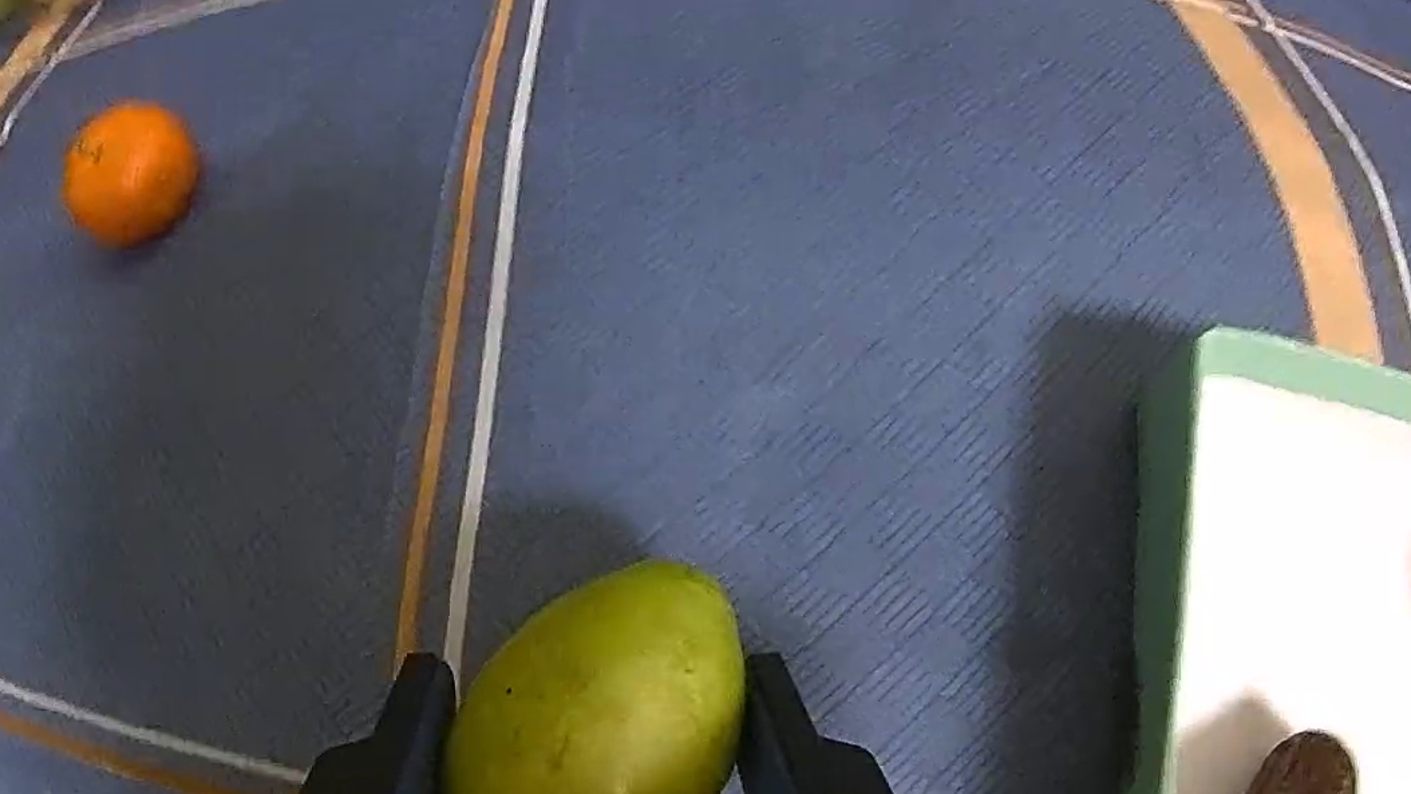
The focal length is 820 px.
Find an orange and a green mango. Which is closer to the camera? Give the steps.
Orange: pixel (131, 170), depth ≈ 17.4 cm
Green mango: pixel (592, 745), depth ≈ 9.4 cm
Compare the depths: 9.4 < 17.4
Closer: green mango
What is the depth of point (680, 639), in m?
0.10
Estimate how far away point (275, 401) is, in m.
0.17
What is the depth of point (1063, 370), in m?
0.14
